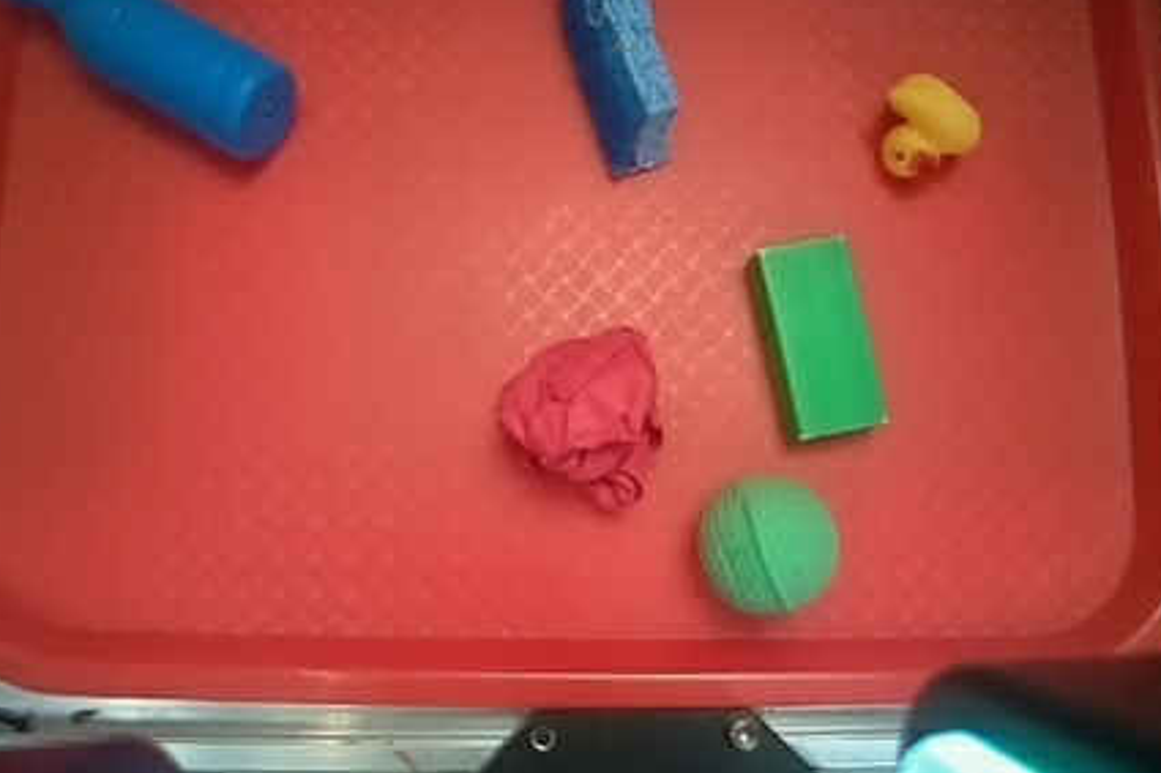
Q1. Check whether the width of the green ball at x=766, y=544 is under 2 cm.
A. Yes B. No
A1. B. No

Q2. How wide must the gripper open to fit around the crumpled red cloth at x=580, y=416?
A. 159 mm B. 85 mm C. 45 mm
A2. C. 45 mm

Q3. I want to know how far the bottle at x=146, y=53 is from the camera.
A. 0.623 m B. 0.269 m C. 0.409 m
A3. B. 0.269 m

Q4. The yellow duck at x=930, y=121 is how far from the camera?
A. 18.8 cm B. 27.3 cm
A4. B. 27.3 cm

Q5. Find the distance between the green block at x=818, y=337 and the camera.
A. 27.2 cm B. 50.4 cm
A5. A. 27.2 cm

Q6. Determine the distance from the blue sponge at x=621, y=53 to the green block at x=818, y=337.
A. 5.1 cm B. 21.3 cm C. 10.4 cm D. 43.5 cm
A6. C. 10.4 cm

